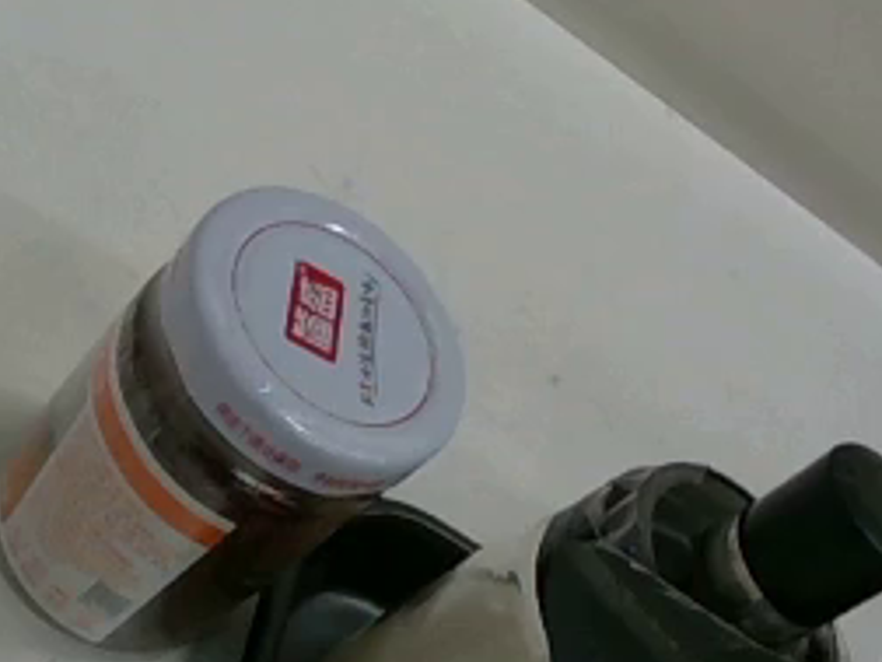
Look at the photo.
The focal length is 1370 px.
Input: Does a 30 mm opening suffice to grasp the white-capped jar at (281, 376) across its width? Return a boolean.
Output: false
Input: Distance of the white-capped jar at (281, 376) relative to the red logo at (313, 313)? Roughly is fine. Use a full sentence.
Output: The segment joining the red logo at (313, 313) and the white-capped jar at (281, 376) has a length of 18 mm.
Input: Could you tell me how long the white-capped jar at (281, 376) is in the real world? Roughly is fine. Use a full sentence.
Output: The object referred to as the white-capped jar at (281, 376) is roughly 106 mm long.
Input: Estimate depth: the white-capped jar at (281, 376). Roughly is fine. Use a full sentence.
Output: The distance between the lens and the white-capped jar at (281, 376) is 237 mm.
